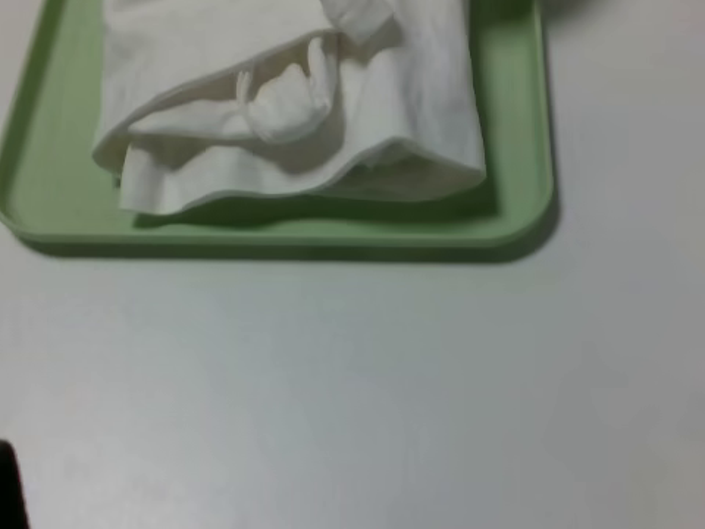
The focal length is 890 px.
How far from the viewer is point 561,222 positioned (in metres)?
0.38

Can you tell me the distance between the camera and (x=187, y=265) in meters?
0.38

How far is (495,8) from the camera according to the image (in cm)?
43.9

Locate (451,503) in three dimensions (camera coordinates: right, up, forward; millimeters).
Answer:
(36, -88, 326)

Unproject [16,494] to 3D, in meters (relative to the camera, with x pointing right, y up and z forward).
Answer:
(-0.045, -0.031, 0.121)

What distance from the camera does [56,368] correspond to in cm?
35.9

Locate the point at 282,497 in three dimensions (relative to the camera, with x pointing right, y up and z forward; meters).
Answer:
(-0.026, -0.086, 0.330)

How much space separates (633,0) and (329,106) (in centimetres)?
17.8

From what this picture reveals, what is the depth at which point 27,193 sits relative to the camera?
0.40m

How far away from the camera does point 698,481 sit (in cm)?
32.9

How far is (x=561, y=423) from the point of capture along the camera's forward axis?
0.34 metres

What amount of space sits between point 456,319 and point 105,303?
0.15 m

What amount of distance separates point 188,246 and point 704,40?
0.26 metres

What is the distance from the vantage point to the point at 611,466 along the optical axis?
0.33 meters

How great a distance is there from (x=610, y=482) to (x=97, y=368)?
8.00 inches

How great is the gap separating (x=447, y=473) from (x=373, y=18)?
0.18m

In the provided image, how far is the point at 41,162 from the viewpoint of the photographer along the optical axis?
1.323 ft

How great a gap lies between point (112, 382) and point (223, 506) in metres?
0.07
